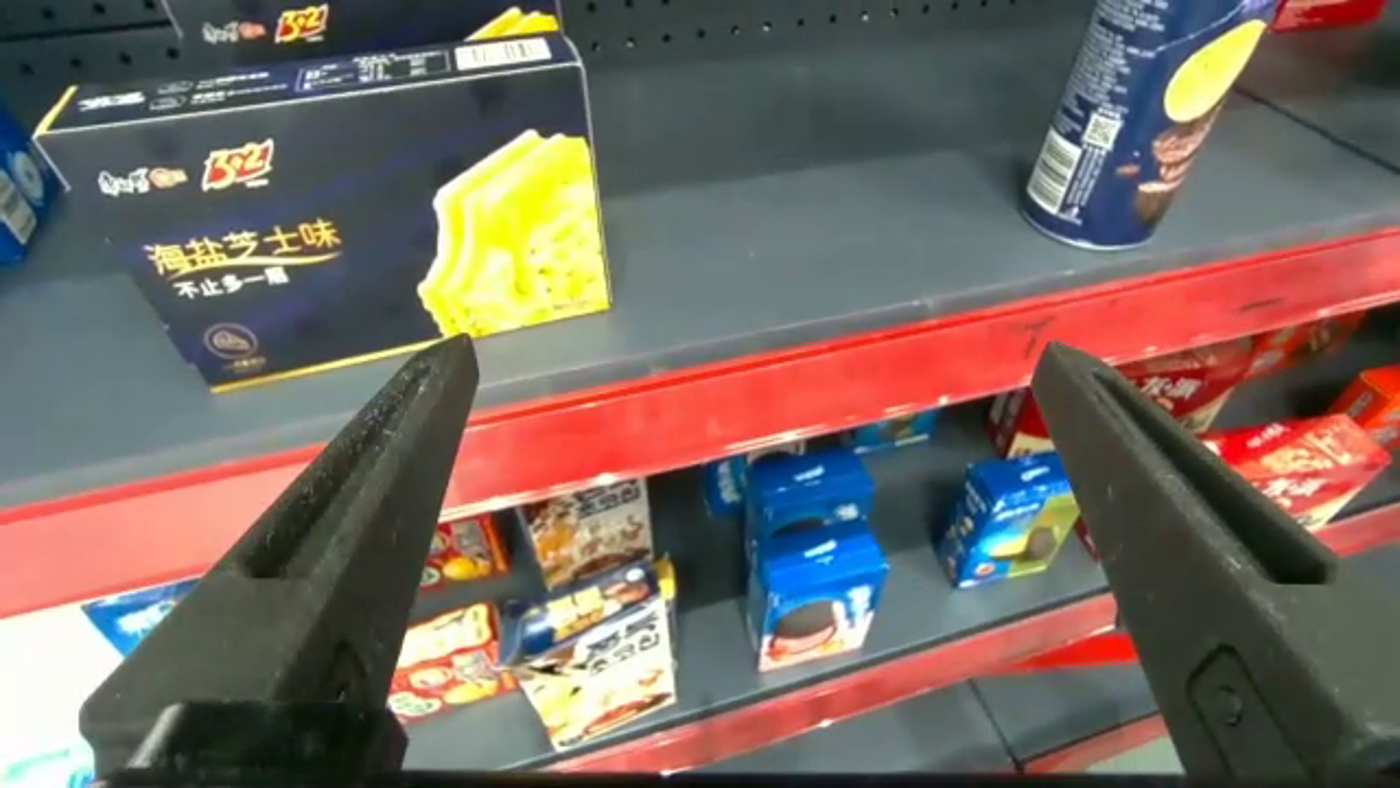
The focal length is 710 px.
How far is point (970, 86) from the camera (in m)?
0.46
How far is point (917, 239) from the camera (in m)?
0.34
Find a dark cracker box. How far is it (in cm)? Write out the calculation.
Pixel: (327, 206)
Opposite edges: (305, 63), (341, 363)
Size in pixels = √((341 - 305)² + (363 - 63)²) = 302 px
Physical size ≈ 10.6 cm
Depth = focal length · physical size / size in pixels = 710 · 10.6 / 302 = 24.9 cm
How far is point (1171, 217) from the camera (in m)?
0.36
